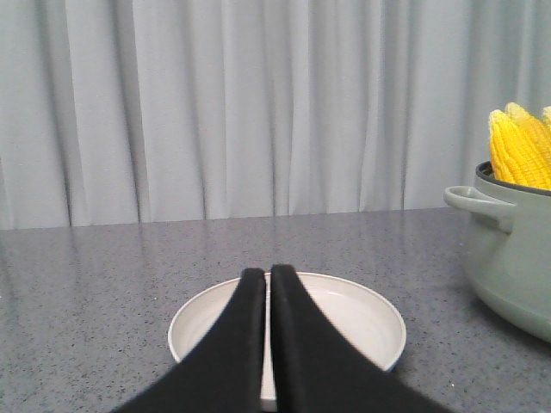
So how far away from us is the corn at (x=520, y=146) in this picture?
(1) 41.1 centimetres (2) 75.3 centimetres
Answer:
1
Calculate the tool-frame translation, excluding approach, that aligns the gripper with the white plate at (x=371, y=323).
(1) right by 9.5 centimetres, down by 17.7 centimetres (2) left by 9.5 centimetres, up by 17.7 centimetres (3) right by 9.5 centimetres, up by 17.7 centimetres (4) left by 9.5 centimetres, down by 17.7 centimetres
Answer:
1
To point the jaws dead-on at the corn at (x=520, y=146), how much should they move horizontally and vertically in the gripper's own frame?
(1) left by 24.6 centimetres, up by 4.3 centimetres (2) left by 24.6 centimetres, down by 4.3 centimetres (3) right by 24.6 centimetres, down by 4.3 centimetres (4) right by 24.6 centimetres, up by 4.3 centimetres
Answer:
3
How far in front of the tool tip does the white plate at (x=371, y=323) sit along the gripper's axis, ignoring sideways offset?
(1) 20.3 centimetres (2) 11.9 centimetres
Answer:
1
